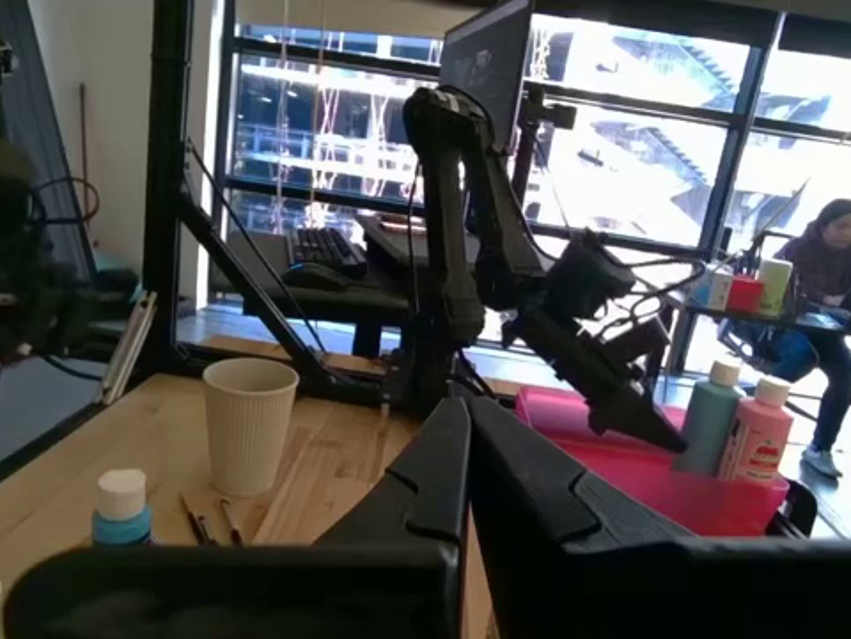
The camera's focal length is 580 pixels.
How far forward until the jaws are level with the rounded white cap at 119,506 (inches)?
In the pointing direction, the distance still to close between the jaws and the rounded white cap at 119,506 is 7.3 inches.

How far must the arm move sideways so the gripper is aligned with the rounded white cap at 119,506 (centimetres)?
The lateral shift required before the jaws line up with the rounded white cap at 119,506 is 19.1 centimetres left.

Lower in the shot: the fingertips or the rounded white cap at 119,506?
The rounded white cap at 119,506 is lower in the shot.

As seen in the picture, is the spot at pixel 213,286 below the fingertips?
No.

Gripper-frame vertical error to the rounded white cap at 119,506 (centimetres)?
In gripper coordinates, the vertical correction needed to align with the rounded white cap at 119,506 is 16.9 centimetres down.

